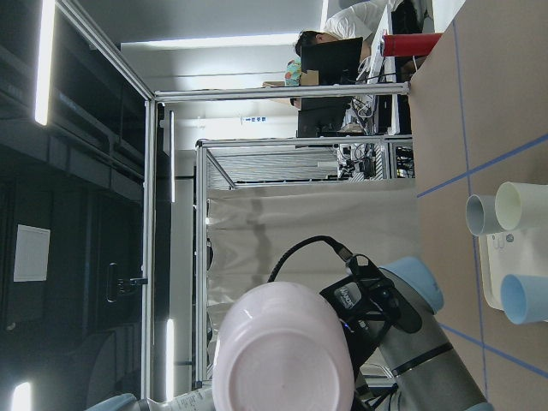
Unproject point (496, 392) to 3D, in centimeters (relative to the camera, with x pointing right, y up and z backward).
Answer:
(47.3, -40.3, -84.4)

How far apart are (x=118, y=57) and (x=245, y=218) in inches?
40.26

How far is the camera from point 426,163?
1.236 metres

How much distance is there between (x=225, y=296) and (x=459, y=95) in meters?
1.360

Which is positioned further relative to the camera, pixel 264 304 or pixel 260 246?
pixel 260 246

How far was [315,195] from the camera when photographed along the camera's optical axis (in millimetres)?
1934

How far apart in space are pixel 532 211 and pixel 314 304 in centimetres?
46.3

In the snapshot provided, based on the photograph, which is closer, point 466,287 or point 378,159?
point 466,287

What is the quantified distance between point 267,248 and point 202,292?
1.217 ft

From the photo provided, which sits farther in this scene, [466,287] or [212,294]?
[212,294]

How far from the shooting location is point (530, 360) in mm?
716

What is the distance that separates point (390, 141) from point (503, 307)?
1.441 metres

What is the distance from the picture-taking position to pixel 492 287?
0.845 meters

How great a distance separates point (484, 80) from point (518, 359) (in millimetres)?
575

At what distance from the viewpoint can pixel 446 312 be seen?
1111 mm

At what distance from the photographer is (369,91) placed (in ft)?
4.492

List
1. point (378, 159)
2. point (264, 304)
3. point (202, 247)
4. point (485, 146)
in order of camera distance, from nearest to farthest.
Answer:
point (264, 304), point (485, 146), point (202, 247), point (378, 159)

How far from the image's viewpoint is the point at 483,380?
2.950 ft

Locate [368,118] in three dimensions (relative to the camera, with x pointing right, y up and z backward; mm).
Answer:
(535, 490, -2264)

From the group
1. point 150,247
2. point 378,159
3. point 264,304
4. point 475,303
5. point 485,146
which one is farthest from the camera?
point 378,159

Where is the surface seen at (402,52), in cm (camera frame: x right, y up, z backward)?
(40.0, 47.5, -123.9)

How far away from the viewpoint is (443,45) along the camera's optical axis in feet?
3.549

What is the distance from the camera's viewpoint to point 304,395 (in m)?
0.253
